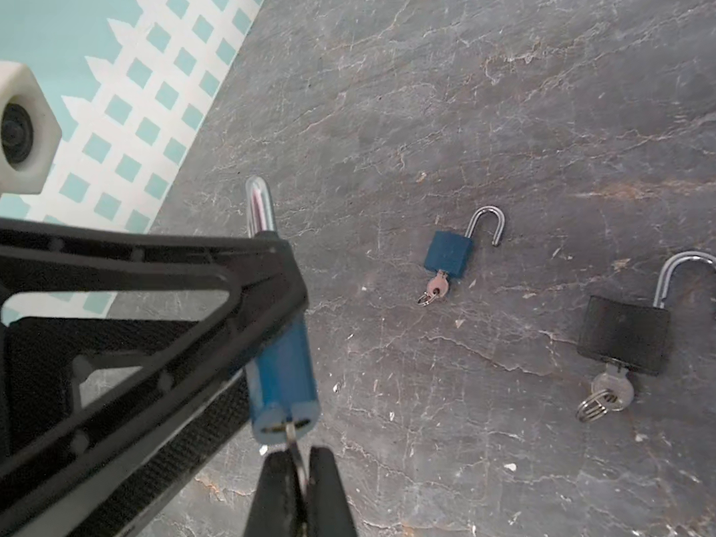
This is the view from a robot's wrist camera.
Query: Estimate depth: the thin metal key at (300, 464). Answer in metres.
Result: 0.092 m
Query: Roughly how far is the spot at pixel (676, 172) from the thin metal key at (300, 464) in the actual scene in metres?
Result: 0.254 m
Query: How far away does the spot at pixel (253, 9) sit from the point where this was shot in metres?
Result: 0.723 m
